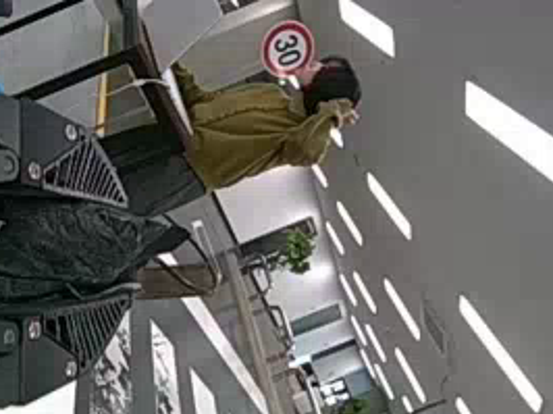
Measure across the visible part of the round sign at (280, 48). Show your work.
True span ≈ 43.5 cm
Endpoints: (262, 48), (312, 48)
Apparent span = 312 − 262 = 50 px
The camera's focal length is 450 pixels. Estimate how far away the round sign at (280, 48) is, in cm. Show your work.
Distance from the camera = focal length × true span / apparent span = 450 × 43.5 / 50 = 391.5 cm
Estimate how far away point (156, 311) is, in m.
3.65
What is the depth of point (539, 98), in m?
2.52
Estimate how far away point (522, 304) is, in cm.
354.0
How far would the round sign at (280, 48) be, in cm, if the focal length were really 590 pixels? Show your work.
Distance from the camera = focal length × true span / apparent span = 590 × 43.5 / 50 = 513.3 cm
